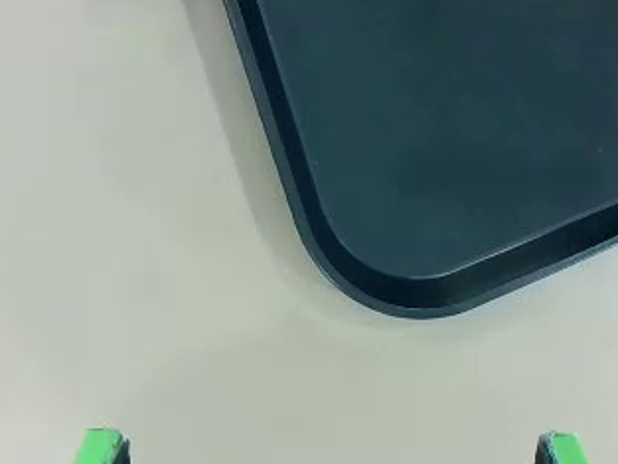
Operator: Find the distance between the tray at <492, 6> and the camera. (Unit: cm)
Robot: 29 centimetres
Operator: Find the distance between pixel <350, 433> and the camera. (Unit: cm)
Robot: 31 centimetres
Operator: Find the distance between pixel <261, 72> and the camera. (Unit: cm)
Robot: 26 centimetres
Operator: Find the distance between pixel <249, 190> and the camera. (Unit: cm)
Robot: 28 centimetres
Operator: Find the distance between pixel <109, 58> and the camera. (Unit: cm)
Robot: 26 centimetres
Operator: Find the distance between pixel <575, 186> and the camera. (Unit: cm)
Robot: 31 centimetres
